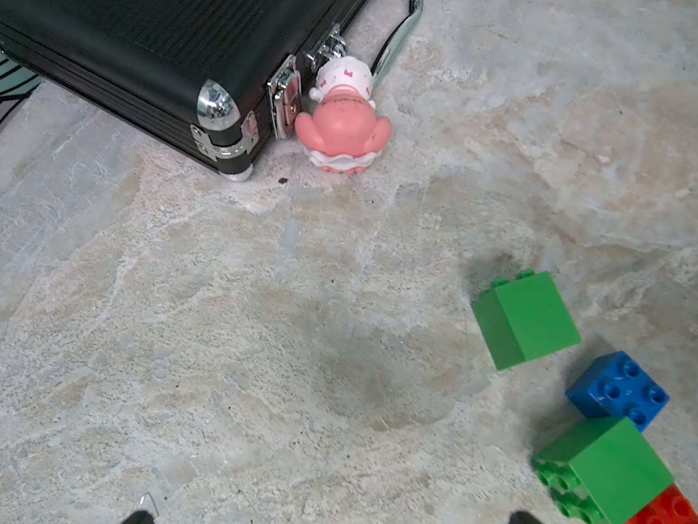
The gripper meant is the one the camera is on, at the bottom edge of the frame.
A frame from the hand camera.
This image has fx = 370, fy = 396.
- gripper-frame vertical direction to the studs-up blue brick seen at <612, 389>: Down.
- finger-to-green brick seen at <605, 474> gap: 15 cm.
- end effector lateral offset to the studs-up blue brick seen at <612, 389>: Right 15 cm.
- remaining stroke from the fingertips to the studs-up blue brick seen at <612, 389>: 9 cm.
